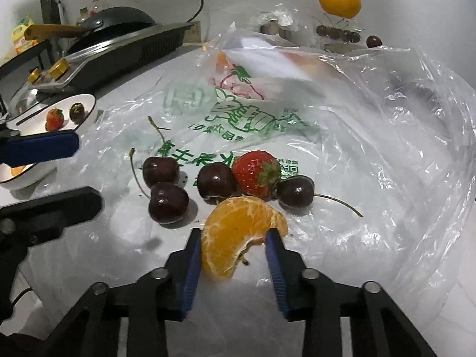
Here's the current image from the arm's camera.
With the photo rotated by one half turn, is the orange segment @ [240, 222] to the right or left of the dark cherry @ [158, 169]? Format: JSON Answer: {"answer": "left"}
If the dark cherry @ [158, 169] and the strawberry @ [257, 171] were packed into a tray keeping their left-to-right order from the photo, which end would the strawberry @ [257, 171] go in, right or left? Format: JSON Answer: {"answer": "right"}
